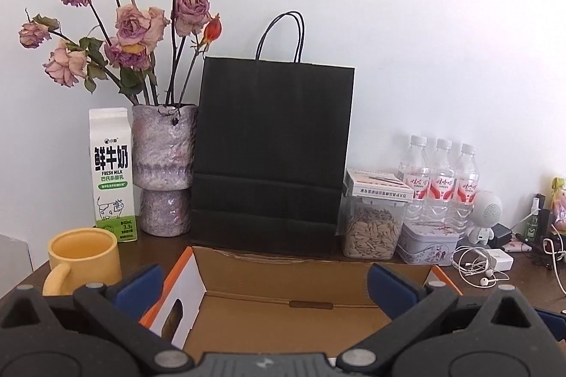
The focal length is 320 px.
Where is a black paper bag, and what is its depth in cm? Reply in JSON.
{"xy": [272, 158], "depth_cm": 52.5}
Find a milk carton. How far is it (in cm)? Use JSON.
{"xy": [112, 175], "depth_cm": 49.0}
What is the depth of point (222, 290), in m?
0.40
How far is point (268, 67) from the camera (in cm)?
50.1
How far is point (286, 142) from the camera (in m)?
0.52
